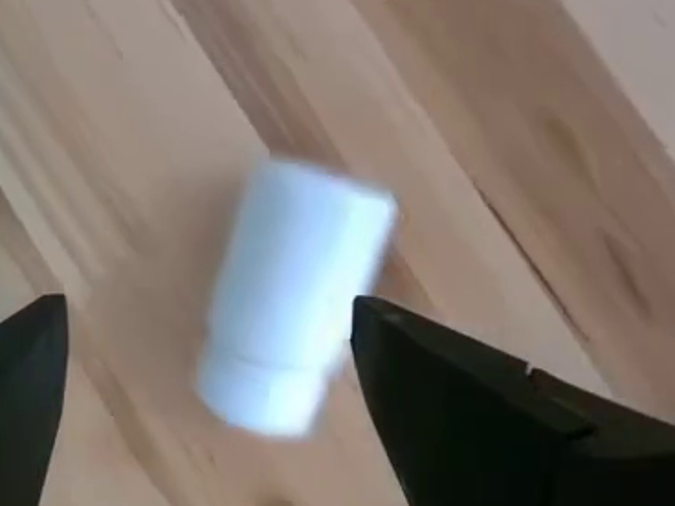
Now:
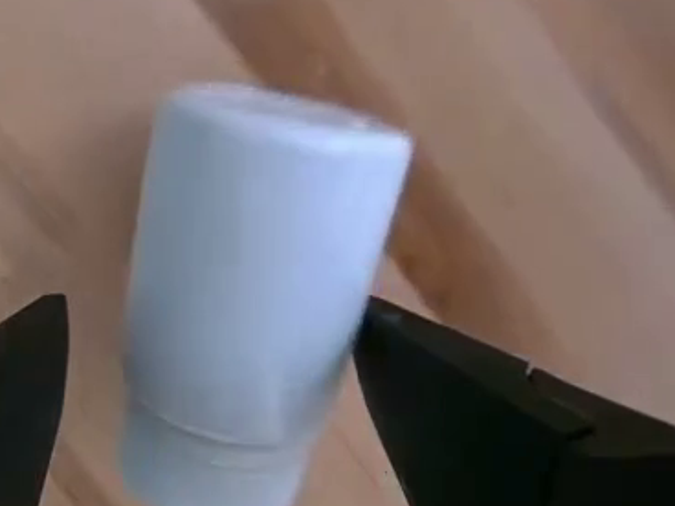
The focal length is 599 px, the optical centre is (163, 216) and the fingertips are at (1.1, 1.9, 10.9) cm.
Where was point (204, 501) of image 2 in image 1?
[248, 402]
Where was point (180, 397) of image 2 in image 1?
[244, 338]
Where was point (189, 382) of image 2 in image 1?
[253, 328]
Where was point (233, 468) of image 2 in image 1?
[272, 382]
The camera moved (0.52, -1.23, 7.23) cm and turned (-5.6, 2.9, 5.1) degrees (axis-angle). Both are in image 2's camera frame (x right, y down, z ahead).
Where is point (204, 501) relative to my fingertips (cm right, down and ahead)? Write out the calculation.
Same point in image 1: (248, 402)
Lens distortion: small
Corrected for the turn = (248, 402) rotated by (5.6, -2.9, -5.1) degrees = (229, 332)
Disparity in y = 332 - 501 = -169 px
Pixels from centre = 332 - 216 = 116 px
Depth = (focal length · move down - pixels from centre · move ahead) / disparity = (599 · (-1.23) - 116 · 7.23) / (-169) = (-736.77 - 838.68) / (-169) = -1575.45 / (-169) = 9.3 cm
Right of the camera = (x - centre x) · depth / focal length = (204 - 163) · 9.3 / 599 = 0.6 cm
Down from the camera = (y - centre y) · depth / focal length = (501 - 216) · 9.3 / 599 = 4.4 cm
From the fingertips = (right, down, depth) - fingertips = (0.6, 4.4, 9.3) - (1.1, 1.9, 10.9) = (-0.5, 2.5, -1.6) cm
Between the fingers? no
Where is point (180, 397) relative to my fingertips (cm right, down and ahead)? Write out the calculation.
Same point in image 1: (244, 338)
Lens distortion: small
Corrected for the turn = (244, 338) rotated by (5.6, -2.9, -5.1) degrees = (220, 271)
Disparity in y = 271 - 397 = -126 px
Pixels from centre = 271 - 216 = 55 px
Depth = (focal length · move down - pixels from centre · move ahead) / disparity = (599 · (-1.23) - 55 · 7.23) / (-126) = (-736.77 - 397.65) / (-126) = -1134.42 / (-126) = 9.0 cm
Right of the camera = (x - centre x) · depth / focal length = (180 - 163) · 9.0 / 599 = 0.3 cm
Down from the camera = (y - centre y) · depth / focal length = (397 - 216) · 9.0 / 599 = 2.7 cm
From the fingertips = (right, down, depth) - fingertips = (0.3, 2.7, 9.0) - (1.1, 1.9, 10.9) = (-0.8, 0.8, -1.9) cm
Between the fingers? yes
